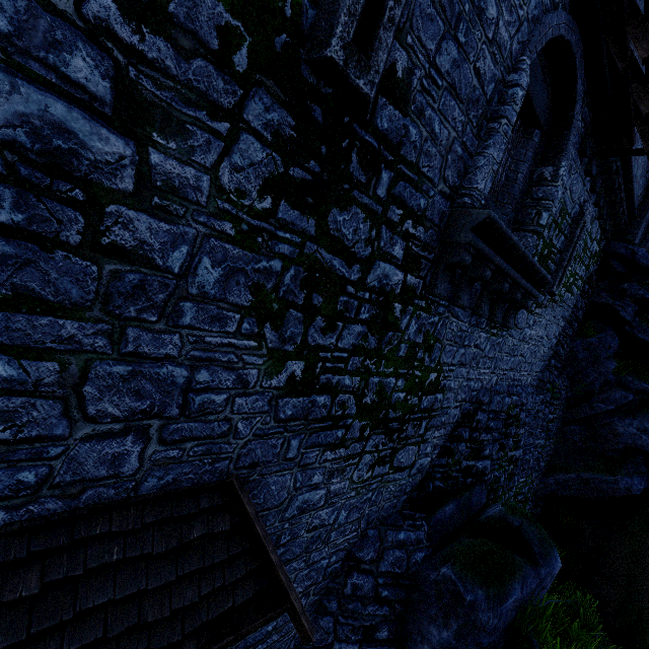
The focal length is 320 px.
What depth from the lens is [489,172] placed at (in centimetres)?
498

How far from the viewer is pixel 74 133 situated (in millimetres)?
2027

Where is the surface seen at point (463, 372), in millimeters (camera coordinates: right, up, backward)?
(3124, -1079, -7270)

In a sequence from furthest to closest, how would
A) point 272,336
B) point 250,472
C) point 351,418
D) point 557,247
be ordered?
point 557,247 → point 351,418 → point 250,472 → point 272,336

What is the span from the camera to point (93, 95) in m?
2.03

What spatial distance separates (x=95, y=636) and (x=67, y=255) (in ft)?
9.93

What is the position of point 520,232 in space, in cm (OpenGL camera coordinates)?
(446, 209, -738)

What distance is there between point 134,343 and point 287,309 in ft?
4.87

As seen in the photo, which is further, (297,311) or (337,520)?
(337,520)

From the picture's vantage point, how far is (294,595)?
3.85m

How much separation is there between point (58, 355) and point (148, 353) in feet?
1.93

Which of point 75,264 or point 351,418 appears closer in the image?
point 75,264

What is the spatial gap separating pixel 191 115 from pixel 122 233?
3.32 ft

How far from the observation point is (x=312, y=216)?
3369mm

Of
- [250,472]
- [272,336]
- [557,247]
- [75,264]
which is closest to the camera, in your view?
[75,264]

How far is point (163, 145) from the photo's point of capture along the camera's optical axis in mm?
2348

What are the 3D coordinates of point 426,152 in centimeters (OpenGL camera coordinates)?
(132, 222, -420)

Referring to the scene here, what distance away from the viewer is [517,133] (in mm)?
6988

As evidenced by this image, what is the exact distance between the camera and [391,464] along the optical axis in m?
6.36

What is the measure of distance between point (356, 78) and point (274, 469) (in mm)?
4419

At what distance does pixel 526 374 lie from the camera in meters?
10.8

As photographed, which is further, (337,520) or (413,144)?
(337,520)

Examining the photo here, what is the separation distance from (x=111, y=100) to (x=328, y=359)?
125 inches
